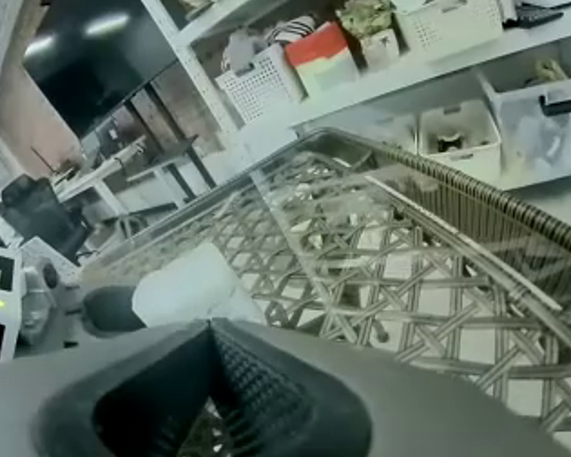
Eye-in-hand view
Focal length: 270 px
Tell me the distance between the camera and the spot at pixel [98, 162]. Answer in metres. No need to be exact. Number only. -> 1.6
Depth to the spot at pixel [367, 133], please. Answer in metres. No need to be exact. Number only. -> 1.2
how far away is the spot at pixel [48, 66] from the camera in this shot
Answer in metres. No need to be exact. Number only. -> 1.0
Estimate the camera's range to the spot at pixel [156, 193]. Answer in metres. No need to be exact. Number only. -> 2.3
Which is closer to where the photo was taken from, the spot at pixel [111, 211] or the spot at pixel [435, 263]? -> spot at pixel [435, 263]
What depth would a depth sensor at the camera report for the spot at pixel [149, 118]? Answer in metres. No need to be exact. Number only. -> 1.8
